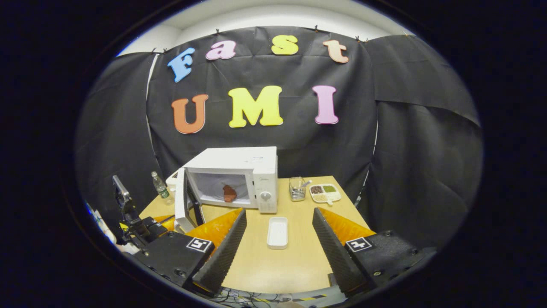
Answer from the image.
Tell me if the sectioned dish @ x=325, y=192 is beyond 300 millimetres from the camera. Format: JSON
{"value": true}
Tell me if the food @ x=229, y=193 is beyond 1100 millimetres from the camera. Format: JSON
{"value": false}
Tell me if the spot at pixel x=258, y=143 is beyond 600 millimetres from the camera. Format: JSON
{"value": true}
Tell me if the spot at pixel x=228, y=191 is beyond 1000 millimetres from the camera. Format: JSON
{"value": false}
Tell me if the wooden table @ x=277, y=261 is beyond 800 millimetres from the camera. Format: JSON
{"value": false}
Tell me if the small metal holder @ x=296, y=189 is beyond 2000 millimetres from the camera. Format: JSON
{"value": false}
